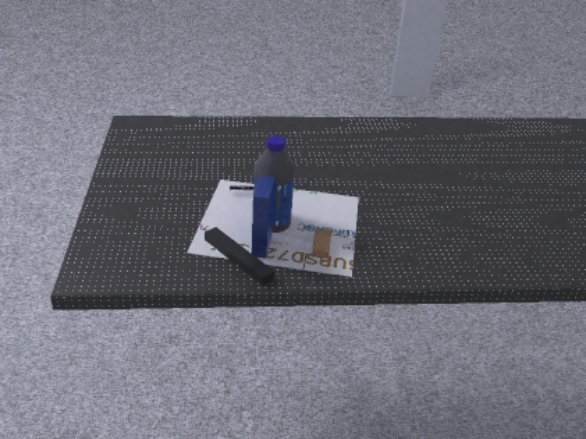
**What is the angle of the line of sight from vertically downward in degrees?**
54°

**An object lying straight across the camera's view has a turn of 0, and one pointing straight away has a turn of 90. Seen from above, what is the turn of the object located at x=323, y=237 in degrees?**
84°

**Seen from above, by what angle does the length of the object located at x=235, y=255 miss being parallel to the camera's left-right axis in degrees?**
46°

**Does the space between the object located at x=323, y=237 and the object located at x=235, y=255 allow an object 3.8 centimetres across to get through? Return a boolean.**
True

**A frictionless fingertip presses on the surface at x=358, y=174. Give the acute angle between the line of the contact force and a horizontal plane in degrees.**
90°

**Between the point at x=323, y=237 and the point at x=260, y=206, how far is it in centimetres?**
13.9 centimetres

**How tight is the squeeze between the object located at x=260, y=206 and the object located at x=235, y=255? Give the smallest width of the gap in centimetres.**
0.7 centimetres

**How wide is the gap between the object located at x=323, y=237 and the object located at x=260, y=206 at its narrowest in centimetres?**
7.0 centimetres

